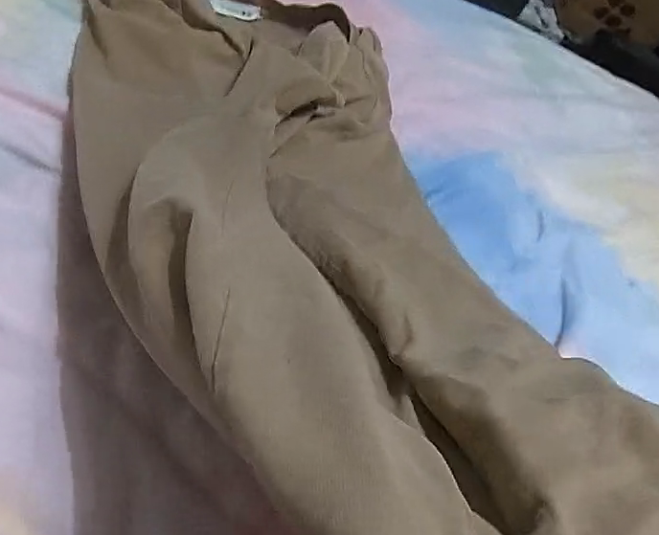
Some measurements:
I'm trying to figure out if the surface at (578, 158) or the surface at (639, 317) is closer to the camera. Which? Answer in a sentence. Of the surface at (578, 158) and the surface at (639, 317), the shallower in depth is the surface at (639, 317).
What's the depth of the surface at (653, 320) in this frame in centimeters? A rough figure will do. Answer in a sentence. The picture puts the surface at (653, 320) at a depth of 62 cm.
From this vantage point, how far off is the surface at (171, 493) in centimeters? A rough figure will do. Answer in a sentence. The surface at (171, 493) is at a depth of 29 cm.
